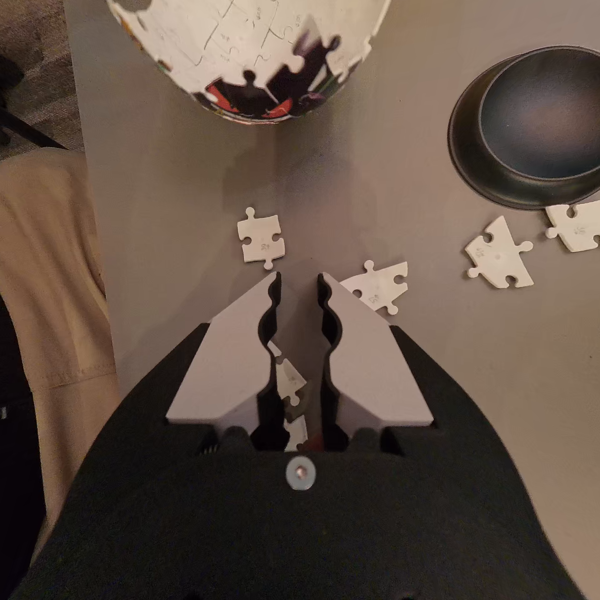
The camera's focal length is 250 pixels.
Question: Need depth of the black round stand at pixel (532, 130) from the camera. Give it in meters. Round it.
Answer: 0.13 meters.

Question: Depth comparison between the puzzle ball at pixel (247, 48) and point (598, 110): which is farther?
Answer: The more distant is point (598, 110).

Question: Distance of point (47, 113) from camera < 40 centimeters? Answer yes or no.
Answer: No.

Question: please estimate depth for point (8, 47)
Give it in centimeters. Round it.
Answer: I'd say 112 centimeters.

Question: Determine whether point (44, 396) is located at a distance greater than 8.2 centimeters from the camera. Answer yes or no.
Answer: Yes.

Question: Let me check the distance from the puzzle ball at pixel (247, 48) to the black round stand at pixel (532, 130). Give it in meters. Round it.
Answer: It comes to 0.15 meters.

